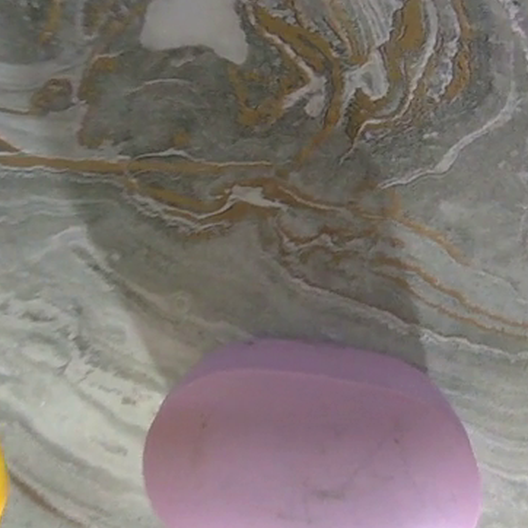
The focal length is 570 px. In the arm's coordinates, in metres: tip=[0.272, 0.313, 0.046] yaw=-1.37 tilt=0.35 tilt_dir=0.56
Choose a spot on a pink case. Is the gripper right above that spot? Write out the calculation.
Pink case: at (312, 458)
Where the gripper would land: (283, 442)
Offset right in the picture ≈ 0.005 m
Offset up in the picture ≈ -0.003 m
Picture right, in the arm's axes = (cos(yaw), sin(yaw)) = (cos(-1.37), sin(-1.37)) = (0.199, -0.980)
Picture up, in the arm's axes = (-sin(yaw), cos(yaw)) = (0.980, 0.199)
Move = offset right × picture right + offset up × picture up = 0.005 × (0.199, -0.980) + (-0.003) × (0.980, 0.199) = (-0.002, -0.005) m
New position = tip + move = (0.272, 0.313) + (-0.002, -0.005) = (0.270, 0.308) m
Length of the move = √((-0.002)² + (-0.005)²) = 0.005 m
Lined up (within 0.02 m)? 0.005 < 0.02, so yes
